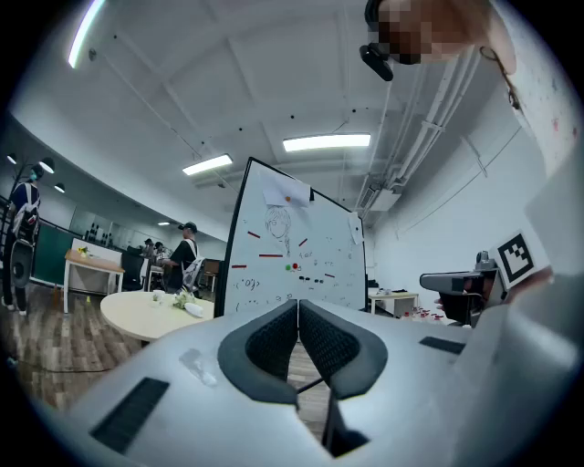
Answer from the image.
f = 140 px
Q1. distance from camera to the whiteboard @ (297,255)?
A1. 75 cm

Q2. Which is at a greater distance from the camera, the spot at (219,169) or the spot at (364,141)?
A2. the spot at (219,169)

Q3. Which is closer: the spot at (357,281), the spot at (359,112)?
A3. the spot at (357,281)

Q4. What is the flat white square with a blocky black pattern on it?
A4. It is a printed square visual marker, like a fiducial tag.

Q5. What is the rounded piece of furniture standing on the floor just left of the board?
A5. A pale table

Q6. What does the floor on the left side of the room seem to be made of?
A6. Wood or wood-look planks

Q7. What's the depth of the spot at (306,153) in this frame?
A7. 281 cm

